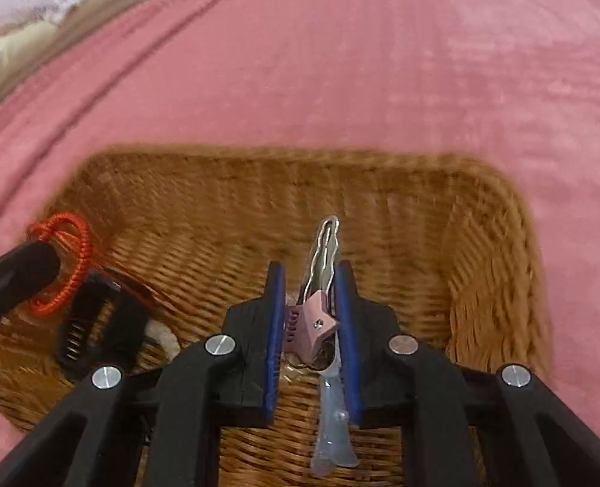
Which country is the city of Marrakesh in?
Marrakesh is in Morocco.
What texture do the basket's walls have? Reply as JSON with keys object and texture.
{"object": "basket", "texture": "woven wicker"}
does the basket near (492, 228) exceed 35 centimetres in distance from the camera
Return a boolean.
false
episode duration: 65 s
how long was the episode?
The episode lasted 65 s.
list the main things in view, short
woven basket, gripper fingers, pink and silver hair clip, black clip, red coiled band, pale translucent item, cloth
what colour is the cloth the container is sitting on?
pink
